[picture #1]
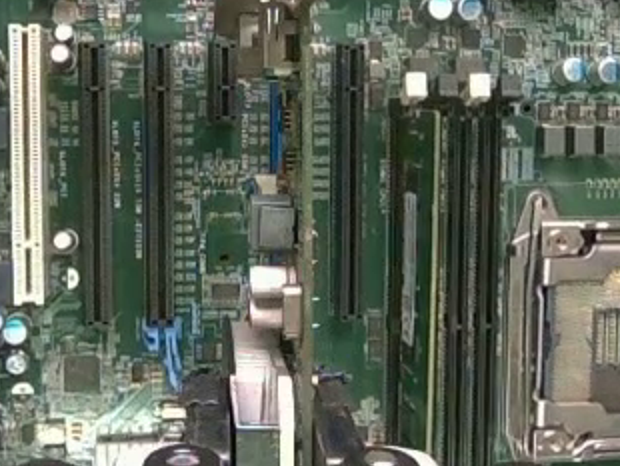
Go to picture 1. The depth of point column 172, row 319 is 25.2 centimeters.
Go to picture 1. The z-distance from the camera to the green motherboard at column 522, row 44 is 26.9 centimeters.
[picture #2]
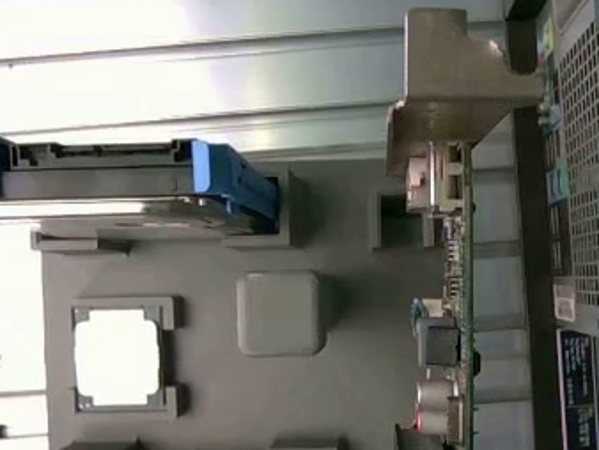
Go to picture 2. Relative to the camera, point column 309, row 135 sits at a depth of 38.9 centimeters.
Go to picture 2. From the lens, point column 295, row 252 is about 37.9 centimeters away.
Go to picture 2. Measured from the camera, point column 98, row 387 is 37.1 centimeters away.
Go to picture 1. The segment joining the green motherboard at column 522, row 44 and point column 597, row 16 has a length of 2.8 centimeters.
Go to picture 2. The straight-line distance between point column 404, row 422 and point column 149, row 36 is 25.2 centimeters.
